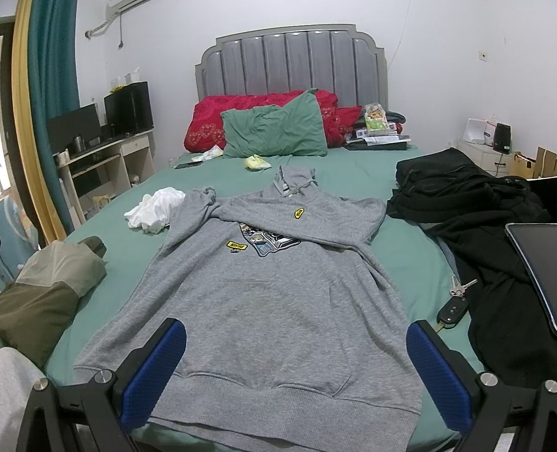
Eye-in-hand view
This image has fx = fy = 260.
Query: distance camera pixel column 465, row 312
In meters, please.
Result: ~0.31 m
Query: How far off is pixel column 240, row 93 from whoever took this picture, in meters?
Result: ~1.78 m
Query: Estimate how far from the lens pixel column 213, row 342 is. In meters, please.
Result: ~0.34 m
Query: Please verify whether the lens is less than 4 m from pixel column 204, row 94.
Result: Yes
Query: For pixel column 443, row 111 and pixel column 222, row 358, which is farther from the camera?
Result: Pixel column 443, row 111
